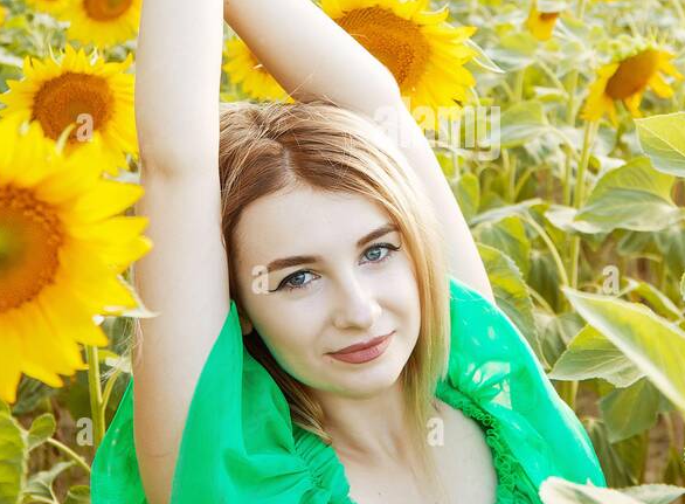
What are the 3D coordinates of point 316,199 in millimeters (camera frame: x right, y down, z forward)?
(-34, -71, 1504)

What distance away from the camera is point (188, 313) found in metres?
1.45

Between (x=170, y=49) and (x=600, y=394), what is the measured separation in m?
2.22

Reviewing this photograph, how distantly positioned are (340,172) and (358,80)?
37 centimetres

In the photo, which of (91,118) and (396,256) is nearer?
(396,256)

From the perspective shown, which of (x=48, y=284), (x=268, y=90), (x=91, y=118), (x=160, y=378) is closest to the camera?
(x=48, y=284)

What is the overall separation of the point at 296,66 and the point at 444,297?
0.47 meters

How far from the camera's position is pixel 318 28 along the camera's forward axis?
5.97ft

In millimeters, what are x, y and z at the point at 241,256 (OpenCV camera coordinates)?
(-136, 5, 1536)

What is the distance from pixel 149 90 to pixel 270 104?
323 mm

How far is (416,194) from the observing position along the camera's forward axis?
161 centimetres

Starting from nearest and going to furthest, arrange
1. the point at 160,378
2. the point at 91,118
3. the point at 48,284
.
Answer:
the point at 48,284 < the point at 160,378 < the point at 91,118

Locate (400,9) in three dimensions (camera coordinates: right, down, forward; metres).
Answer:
(0.12, -0.52, 2.38)

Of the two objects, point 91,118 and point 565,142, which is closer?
point 91,118

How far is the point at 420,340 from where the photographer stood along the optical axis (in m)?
1.61

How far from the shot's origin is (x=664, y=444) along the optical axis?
12.1ft

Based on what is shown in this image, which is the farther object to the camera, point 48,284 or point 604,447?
point 604,447

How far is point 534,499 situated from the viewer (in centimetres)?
161

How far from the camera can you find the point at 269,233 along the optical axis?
4.94 ft

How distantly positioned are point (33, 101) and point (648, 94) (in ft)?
9.62

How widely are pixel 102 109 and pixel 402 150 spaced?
2.71 ft

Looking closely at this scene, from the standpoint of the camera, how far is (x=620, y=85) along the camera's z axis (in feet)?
9.96

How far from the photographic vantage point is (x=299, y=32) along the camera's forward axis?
5.89ft
